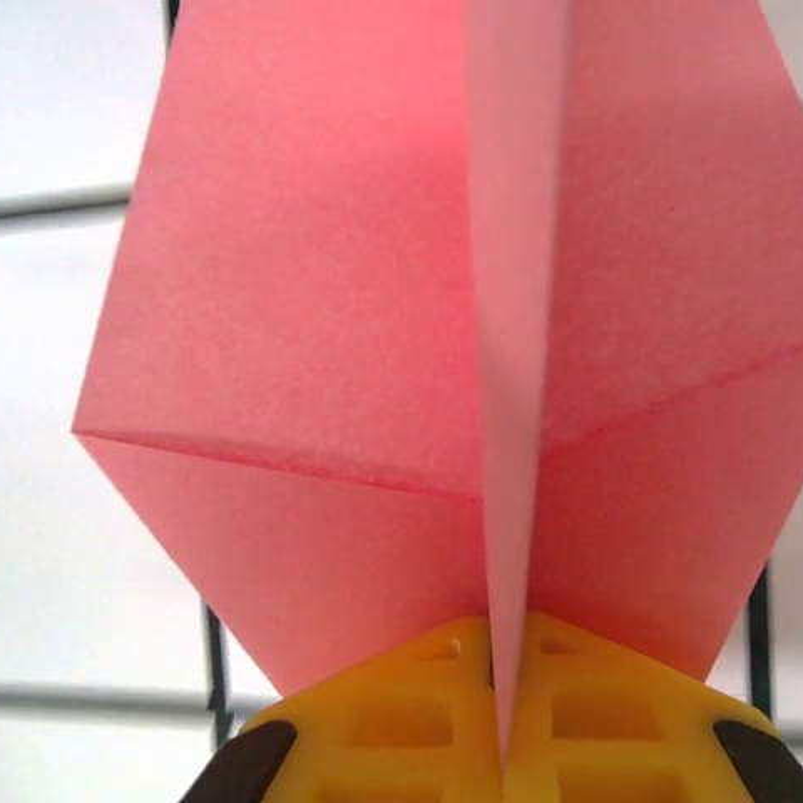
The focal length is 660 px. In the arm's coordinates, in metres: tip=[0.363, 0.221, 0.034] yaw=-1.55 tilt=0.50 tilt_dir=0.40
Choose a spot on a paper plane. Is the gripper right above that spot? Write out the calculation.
Paper plane: pixel (370, 337)
Spot straight below the gripper: (525, 605)
Error right in the image ~ -0.008 m
Error up in the image ~ 0.041 m
Image right, in the arm's axes = (cos(yaw), sin(yaw)) = (cos(-1.55), sin(-1.55)) = (0.021, -1.000)
Image up, in the arm's axes = (-sin(yaw), cos(yaw)) = (1.000, 0.021)
Move = error right * image right + error up * image up = -0.008 * (0.021, -1.000) + 0.041 * (1.000, 0.021) = (0.041, 0.009) m
Goal = tip + move = (0.363, 0.221) + (0.041, 0.009) = (0.404, 0.230) m
Length of the move = sqrt(0.041**2 + 0.009**2) = 0.042 m
Lined up (within 0.02 m)? 0.042 >= 0.02, so no
